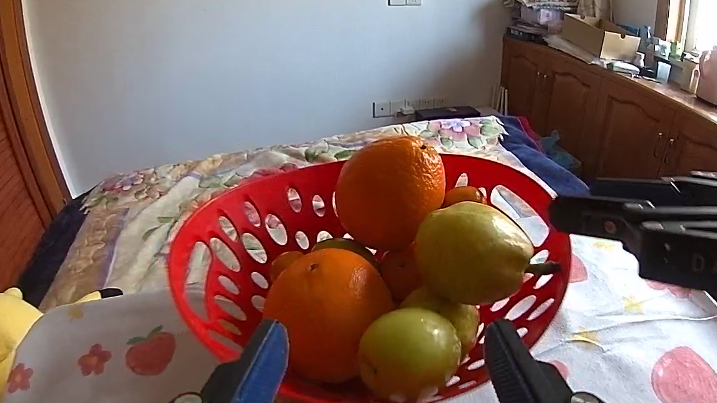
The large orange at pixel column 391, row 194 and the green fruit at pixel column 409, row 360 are 0.119 meters apart.
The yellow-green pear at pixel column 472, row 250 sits 0.200 meters from the camera.
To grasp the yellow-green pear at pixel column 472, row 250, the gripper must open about 0.064 meters.
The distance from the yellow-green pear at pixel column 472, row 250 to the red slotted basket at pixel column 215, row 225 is 0.173 meters.
